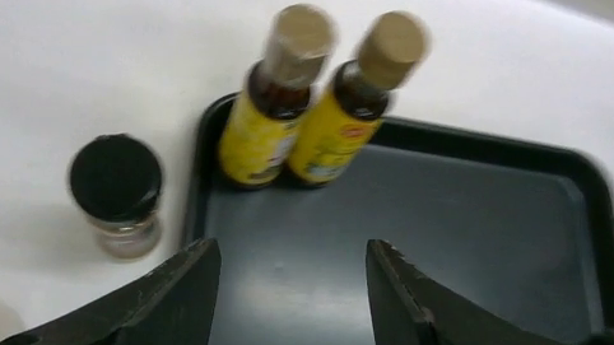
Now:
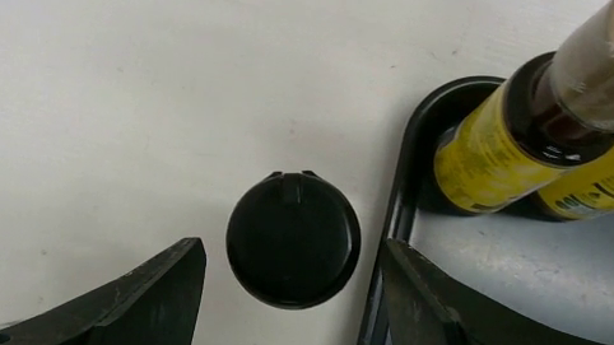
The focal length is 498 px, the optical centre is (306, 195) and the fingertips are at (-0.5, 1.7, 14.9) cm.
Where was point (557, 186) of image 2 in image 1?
[298, 154]
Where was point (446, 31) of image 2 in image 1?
[217, 66]
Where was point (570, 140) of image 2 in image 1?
[283, 102]
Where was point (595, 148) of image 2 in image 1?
[298, 105]
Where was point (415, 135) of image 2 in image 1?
[204, 136]
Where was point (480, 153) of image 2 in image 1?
[241, 127]
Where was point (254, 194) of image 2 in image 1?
[90, 146]
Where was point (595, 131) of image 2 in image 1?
[294, 92]
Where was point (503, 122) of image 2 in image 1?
[249, 99]
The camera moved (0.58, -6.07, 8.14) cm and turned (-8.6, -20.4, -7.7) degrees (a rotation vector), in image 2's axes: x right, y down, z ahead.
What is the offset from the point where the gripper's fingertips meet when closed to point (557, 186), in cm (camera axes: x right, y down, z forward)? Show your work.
In image 1: (298, 154)
Lens distortion: small
Without the rotation = (298, 154) rotated by (8.6, 20.4, 7.7) degrees = (496, 83)
Shift in y = 83 - 186 = -103 px
Pixels from centre = 83 - 195 = -112 px
Depth = (focal length · move down - pixels from centre · move ahead) / shift = (498 · (-6.07) - (-112) · 8.14) / (-103) = (-3022.86 - (-911.68)) / (-103) = -2111.18 / (-103) = 20.5 cm
Right of the camera = (x - centre x) · depth / focal length = (557 - 306) · 20.5 / 498 = 10.3 cm
Down from the camera = (y - centre y) · depth / focal length = (186 - 195) · 20.5 / 498 = -0.4 cm
Offset = (right, down, depth) - fingertips = (10.3, -0.4, 20.5) - (-0.5, 1.7, 14.9) = (10.8, -2.1, 5.6) cm
Would the fingertips close on that exact spot? no
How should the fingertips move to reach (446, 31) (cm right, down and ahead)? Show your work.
In image 1: (217, 66)
Lens distortion: small
Without the rotation = (217, 66) rotated by (8.6, 20.4, 7.7) degrees = (421, -19)
Shift in y = -19 - 31 = -50 px
Pixels from centre = -19 - 195 = -214 px
Depth = (focal length · move down - pixels from centre · move ahead) / shift = (498 · (-6.07) - (-214) · 8.14) / (-50) = (-3022.86 - (-1741.96)) / (-50) = -1280.9 / (-50) = 25.6 cm
Right of the camera = (x - centre x) · depth / focal length = (446 - 306) · 25.6 / 498 = 7.2 cm
Down from the camera = (y - centre y) · depth / focal length = (31 - 195) · 25.6 / 498 = -8.4 cm
Offset = (right, down, depth) - fingertips = (7.2, -8.4, 25.6) - (-0.5, 1.7, 14.9) = (7.7, -10.1, 10.7) cm
Would the fingertips close on that exact spot? no
